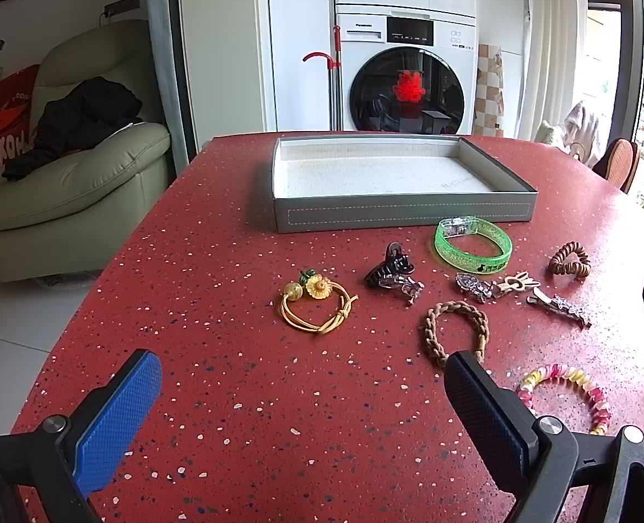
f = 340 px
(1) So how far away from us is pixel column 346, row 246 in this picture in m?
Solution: It's roughly 0.304 metres from the lens.
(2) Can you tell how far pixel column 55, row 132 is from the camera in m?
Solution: The camera is 0.878 metres from pixel column 55, row 132.
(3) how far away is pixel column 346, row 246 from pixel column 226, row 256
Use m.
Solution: Around 0.108 metres, point to point.
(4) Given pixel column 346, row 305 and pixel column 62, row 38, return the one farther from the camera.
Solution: Farther: pixel column 62, row 38
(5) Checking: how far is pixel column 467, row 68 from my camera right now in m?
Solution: Estimated at 1.171 metres.
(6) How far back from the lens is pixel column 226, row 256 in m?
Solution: 0.297 metres from the camera.
